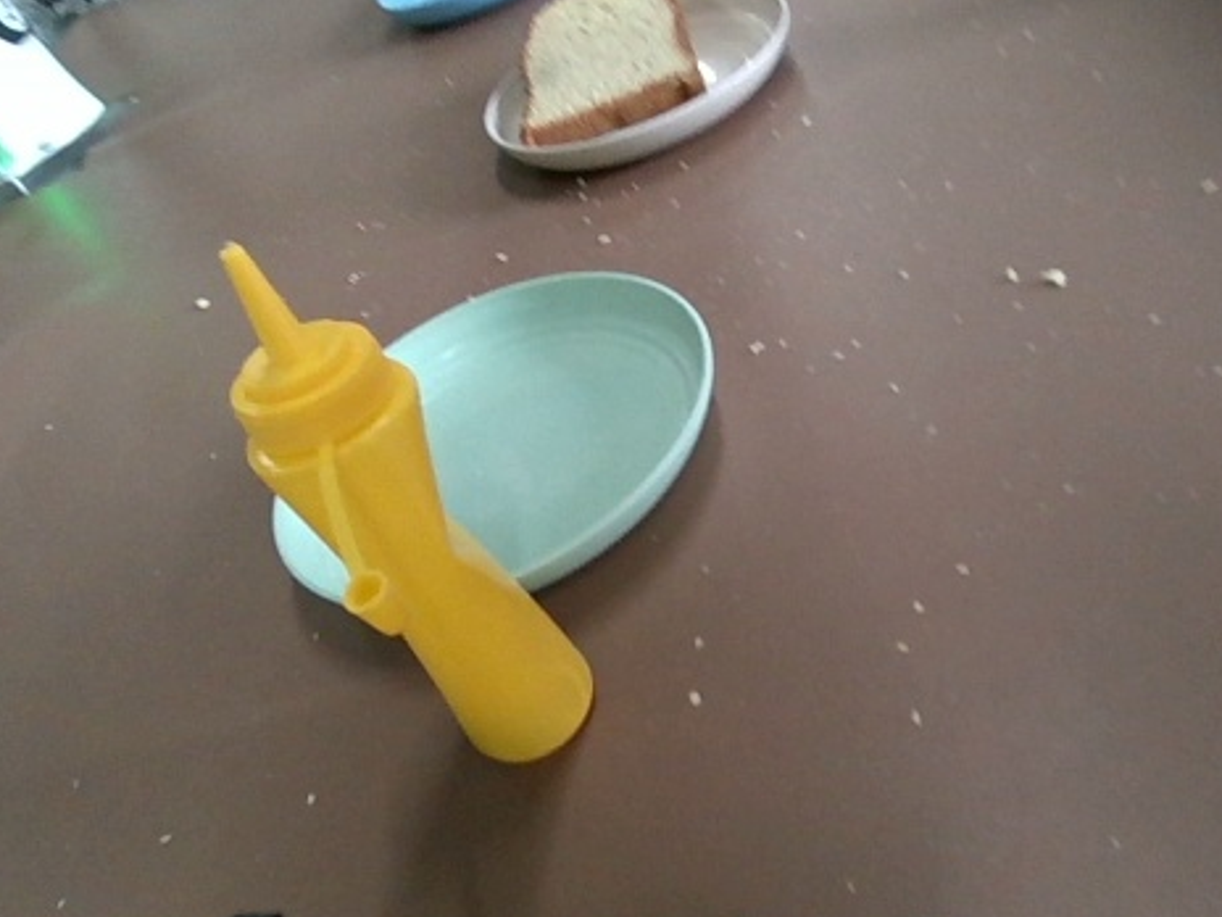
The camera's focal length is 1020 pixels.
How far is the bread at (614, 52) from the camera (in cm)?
64.0
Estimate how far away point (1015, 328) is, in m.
0.395
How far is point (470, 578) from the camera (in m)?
0.274
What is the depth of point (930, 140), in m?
0.504
